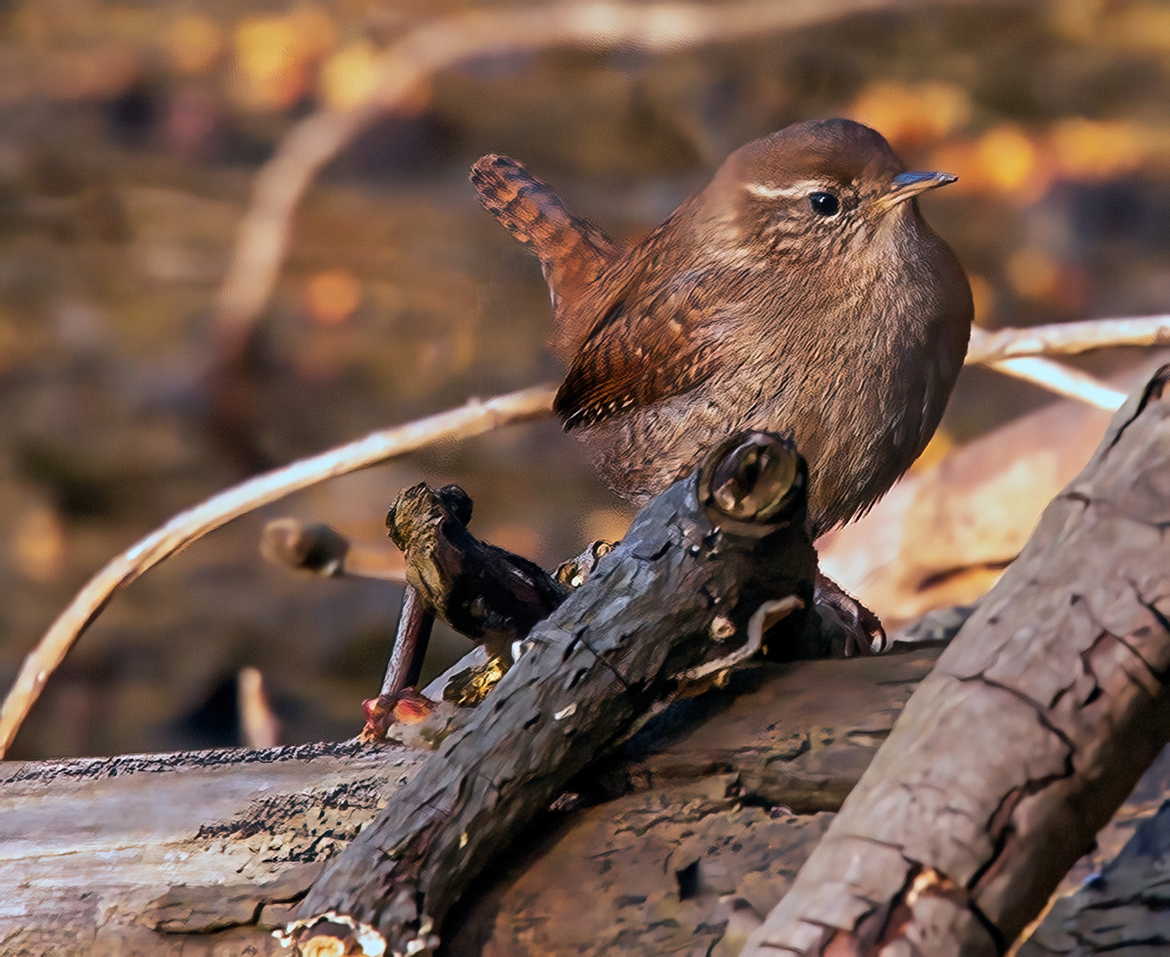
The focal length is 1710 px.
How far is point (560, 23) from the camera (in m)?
0.39
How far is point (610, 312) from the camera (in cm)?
29.6
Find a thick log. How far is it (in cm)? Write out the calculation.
Location: (584, 688)
Endpoints: (313, 945), (801, 463)
Size in pixels = √((801 − 313)² + (945 − 463)²) = 686 px
Physical size ≈ 8.6 cm
Depth = focal length × physical size / size in pixels = 1710 × 8.6 / 686 = 21.4 cm
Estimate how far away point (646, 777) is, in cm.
22.0
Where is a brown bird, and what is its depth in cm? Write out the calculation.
Location: (756, 316)
Endpoints: (556, 306), (970, 323)
Size in pixels = √((970 − 556)² + (323 − 306)²) = 414 px
Physical size ≈ 6.5 cm
Depth = focal length × physical size / size in pixels = 1710 × 6.5 / 414 = 26.8 cm
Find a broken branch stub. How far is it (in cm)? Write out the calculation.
Location: (468, 569)
Endpoints: (396, 501), (531, 627)
Size in pixels = √((531 − 396)² + (627 − 501)²) = 185 px
Physical size ≈ 2.6 cm
Depth = focal length × physical size / size in pixels = 1710 × 2.6 / 185 = 24.0 cm
